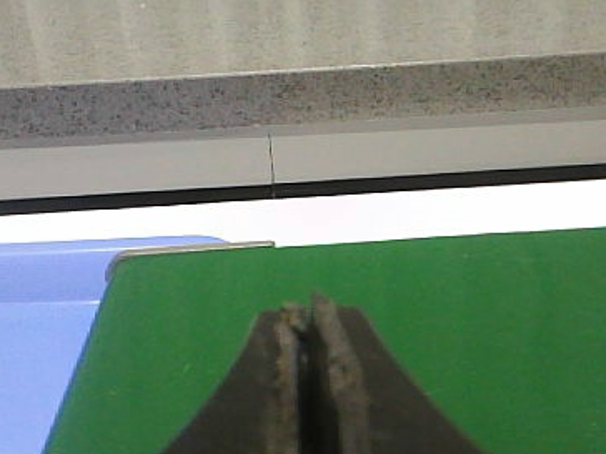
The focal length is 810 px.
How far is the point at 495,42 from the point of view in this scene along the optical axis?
0.559m

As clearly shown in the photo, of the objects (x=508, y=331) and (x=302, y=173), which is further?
(x=302, y=173)

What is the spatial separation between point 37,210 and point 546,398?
1.384 ft

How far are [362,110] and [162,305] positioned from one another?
0.828ft

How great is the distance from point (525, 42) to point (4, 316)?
1.236ft

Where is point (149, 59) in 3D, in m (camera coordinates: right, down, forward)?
(-0.110, -0.120, 0.576)

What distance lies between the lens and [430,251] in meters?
0.371

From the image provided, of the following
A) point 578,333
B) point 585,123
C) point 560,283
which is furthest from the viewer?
point 585,123

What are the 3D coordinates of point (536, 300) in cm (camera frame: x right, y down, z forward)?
(9.5, 2.9, 33.4)

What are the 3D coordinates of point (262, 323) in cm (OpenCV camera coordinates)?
(-0.5, 1.2, 10.6)

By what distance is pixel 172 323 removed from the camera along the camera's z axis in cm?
33.8

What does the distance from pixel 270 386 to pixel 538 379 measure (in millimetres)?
223

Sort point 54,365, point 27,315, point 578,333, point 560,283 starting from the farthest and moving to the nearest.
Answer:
point 27,315
point 54,365
point 560,283
point 578,333

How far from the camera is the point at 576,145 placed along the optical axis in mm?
575

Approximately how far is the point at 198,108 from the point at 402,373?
0.477 meters

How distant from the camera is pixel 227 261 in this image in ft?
1.235

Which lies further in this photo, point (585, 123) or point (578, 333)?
point (585, 123)

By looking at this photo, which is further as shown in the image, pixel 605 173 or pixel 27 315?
pixel 605 173

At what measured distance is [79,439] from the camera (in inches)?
11.18

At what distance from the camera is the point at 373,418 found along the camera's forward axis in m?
0.080

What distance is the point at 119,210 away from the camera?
585mm

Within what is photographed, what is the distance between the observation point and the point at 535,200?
0.544 m

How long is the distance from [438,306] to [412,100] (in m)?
0.246
